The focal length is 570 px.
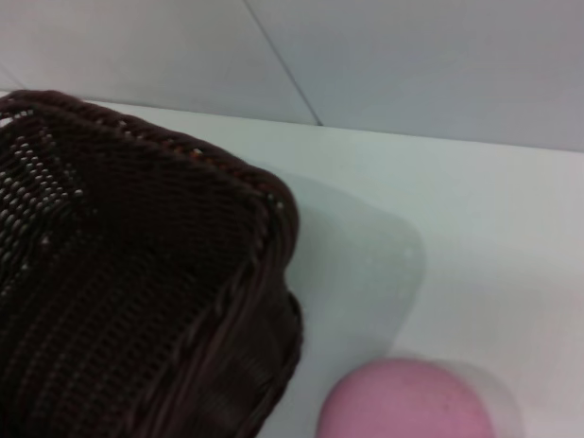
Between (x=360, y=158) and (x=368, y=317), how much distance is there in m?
0.144

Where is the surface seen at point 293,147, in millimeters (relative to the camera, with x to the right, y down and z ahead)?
(1, -67, 529)

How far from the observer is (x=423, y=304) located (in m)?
0.408

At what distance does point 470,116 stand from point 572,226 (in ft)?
0.340

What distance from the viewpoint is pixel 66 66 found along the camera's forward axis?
0.583 m

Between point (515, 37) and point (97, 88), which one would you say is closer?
point (515, 37)

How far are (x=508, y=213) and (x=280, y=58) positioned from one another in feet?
0.670

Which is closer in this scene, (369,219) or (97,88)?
(369,219)

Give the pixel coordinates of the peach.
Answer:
(409, 407)

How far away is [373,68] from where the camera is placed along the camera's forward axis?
40.3 cm

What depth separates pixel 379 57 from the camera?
39.0 cm

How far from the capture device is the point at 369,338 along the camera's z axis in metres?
0.412

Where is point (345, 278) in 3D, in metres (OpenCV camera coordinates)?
(0.041, 0.046, 0.443)

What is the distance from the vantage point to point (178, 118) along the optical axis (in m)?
0.611

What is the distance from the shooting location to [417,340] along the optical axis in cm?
39.8

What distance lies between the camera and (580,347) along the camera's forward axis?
0.357 meters

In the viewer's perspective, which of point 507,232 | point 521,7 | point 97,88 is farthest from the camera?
point 97,88

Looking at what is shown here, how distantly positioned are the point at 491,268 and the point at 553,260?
0.040 meters
